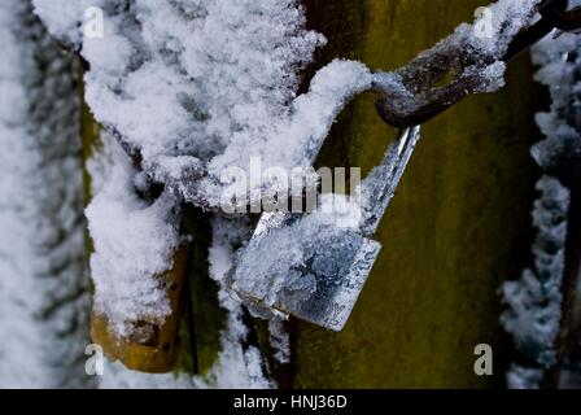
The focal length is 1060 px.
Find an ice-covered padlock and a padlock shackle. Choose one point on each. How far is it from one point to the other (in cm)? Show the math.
Ice-covered padlock: pixel (319, 252), depth ~ 36.6 cm
Padlock shackle: pixel (385, 179), depth ~ 37.1 cm
Offset across the image ~ 3.4 cm
Depth offset = 37.1 - 36.6 = 0.5 cm
Distance = sqrt(offset across the image**2 + depth offset**2) = sqrt(3.4**2 + 0.5**2) = 3.4 cm
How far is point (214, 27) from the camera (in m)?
0.38
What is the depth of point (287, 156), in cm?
35.2
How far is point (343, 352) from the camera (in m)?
0.44
